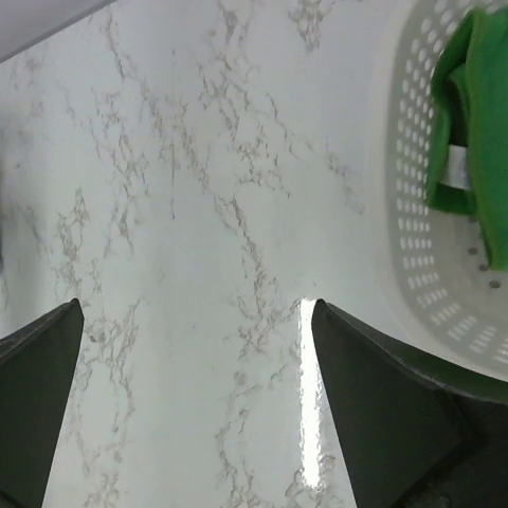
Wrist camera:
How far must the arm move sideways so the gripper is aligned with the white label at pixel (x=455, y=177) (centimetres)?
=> From here, 16.3 centimetres to the right.
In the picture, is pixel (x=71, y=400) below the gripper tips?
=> Yes.
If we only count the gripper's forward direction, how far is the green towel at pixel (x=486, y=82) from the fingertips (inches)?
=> 6.0 inches in the pointing direction.
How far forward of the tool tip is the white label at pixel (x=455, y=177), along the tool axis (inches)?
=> The white label at pixel (x=455, y=177) is 4.8 inches ahead.
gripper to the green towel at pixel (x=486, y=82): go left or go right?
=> The answer is right.
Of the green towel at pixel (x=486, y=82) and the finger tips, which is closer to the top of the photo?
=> The green towel at pixel (x=486, y=82) is nearer the top of the photo than the finger tips.
